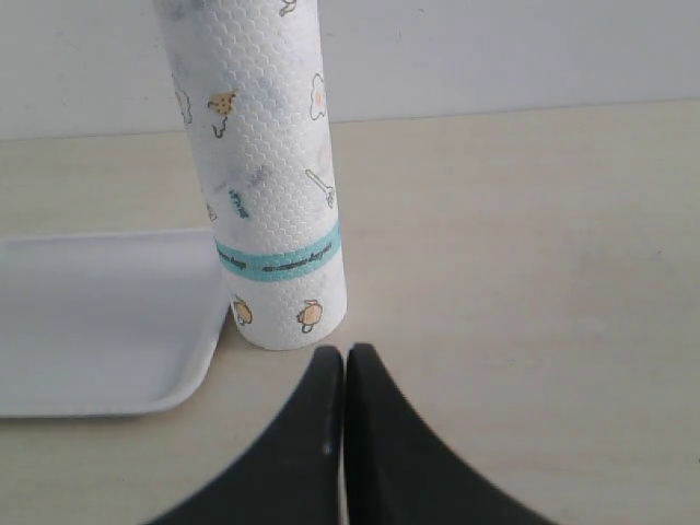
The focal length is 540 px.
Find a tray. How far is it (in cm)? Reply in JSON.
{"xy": [113, 317], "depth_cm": 40.6}
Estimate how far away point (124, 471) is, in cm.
30.1
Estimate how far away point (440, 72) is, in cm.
63.5
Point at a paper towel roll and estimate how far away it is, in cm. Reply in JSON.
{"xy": [244, 57], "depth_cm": 25.7}
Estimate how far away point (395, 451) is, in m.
0.076
